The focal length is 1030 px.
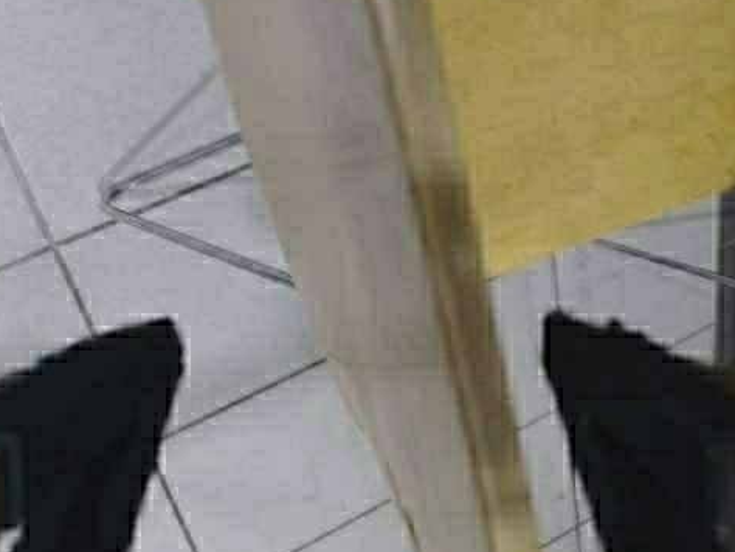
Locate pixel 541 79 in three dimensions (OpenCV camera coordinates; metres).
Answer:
(0.102, -0.115, 0.608)

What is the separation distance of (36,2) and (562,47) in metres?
0.429

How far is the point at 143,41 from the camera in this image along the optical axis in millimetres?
855

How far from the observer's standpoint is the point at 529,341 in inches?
45.71

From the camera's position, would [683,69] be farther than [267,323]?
No

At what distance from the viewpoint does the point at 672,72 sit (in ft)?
2.084

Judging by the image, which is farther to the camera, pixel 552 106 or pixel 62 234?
pixel 62 234

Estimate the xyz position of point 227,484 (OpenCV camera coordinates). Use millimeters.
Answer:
(-148, 220, 1085)

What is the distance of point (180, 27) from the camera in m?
0.861

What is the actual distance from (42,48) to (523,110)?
0.416 meters

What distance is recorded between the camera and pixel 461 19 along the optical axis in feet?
1.930

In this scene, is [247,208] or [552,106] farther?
[247,208]

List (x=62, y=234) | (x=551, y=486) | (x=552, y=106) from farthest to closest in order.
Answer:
(x=551, y=486) > (x=62, y=234) > (x=552, y=106)

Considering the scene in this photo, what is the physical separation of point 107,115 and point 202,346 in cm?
24.9

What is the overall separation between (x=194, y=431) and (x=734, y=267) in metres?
0.707

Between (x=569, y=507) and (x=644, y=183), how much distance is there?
78.5cm

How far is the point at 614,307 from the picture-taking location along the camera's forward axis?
1.211m

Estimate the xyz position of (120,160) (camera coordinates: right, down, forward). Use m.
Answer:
(-0.212, -0.099, 0.890)

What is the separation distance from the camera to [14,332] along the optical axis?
914 millimetres

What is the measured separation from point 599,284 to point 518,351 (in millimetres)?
120

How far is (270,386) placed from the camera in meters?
1.046

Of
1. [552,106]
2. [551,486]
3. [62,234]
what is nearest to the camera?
[552,106]

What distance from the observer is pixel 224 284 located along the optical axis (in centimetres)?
97.8
